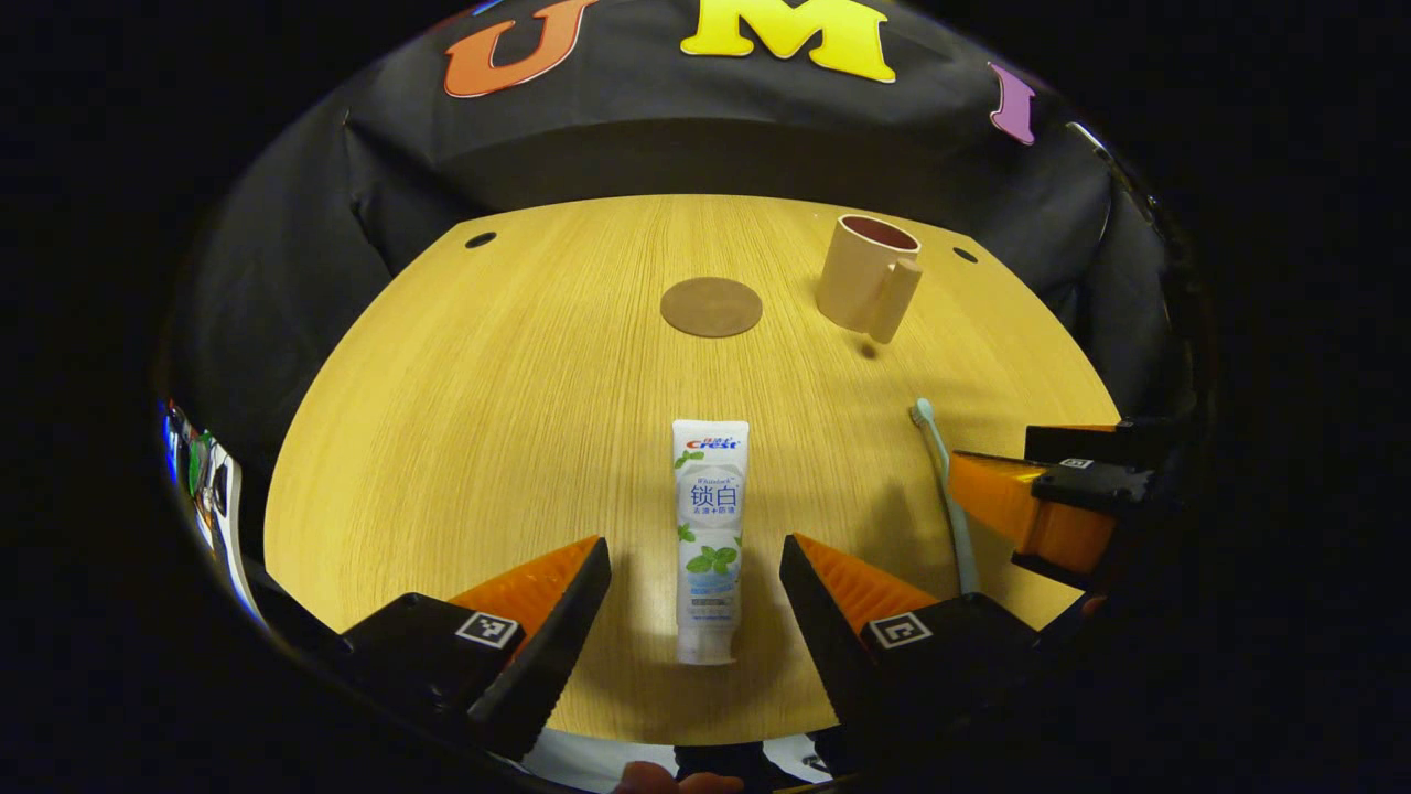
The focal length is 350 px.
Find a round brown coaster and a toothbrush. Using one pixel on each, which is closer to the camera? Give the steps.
Round brown coaster: pixel (710, 308), depth ~ 30.2 cm
Toothbrush: pixel (961, 542), depth ~ 17.2 cm
Comparison: 17.2 < 30.2
Answer: toothbrush
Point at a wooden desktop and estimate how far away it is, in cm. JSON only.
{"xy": [495, 397], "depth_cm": 23.5}
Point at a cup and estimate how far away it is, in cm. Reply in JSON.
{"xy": [869, 275], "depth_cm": 24.7}
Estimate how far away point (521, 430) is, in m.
0.219
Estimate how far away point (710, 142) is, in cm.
41.3
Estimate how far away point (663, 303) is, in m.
0.303
